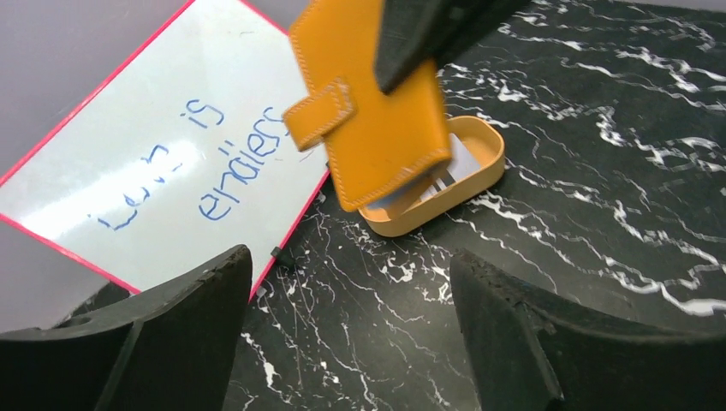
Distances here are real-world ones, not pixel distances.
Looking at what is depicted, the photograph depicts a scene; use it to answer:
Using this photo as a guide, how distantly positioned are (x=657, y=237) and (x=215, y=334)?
40.1 cm

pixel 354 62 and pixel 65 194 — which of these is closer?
pixel 354 62

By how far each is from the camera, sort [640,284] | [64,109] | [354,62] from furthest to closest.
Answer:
[64,109]
[640,284]
[354,62]

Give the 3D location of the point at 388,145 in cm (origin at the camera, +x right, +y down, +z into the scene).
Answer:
(1.3, -2.6, 15.2)

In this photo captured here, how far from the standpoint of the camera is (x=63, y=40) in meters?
0.476

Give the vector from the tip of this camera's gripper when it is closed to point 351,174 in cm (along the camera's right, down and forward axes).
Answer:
(0.0, -3.4, 2.1)

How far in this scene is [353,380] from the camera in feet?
1.233

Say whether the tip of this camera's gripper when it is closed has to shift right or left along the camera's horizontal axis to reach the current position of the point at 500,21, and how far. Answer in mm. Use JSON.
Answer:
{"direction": "right", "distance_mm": 53}

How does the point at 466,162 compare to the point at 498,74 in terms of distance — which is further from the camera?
the point at 498,74

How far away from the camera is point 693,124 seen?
0.396 metres

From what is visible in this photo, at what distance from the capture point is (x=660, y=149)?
1.291ft

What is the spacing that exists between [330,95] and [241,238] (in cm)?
34.3

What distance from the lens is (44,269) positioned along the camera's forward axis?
58.8 cm

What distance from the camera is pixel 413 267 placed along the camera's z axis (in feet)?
1.395

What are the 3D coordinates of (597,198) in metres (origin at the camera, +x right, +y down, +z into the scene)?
(0.255, -0.012, 0.389)

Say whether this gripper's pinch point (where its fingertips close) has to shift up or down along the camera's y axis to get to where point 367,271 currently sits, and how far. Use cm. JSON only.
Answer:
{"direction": "down", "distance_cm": 5.8}

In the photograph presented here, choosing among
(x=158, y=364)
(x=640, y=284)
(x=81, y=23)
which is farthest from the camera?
(x=81, y=23)

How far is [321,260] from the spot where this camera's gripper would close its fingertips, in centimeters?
33.9

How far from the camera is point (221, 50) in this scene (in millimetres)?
517

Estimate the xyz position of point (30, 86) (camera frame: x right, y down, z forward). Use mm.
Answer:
(-426, -160, 478)

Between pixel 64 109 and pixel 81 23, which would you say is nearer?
pixel 81 23

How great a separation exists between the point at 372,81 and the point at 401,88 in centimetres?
1.6

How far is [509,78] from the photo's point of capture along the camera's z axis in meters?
0.547

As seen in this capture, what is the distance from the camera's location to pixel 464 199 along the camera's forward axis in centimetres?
44.0

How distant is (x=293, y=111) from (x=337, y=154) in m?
0.033

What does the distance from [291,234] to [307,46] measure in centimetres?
34.4

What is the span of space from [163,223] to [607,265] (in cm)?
48.2
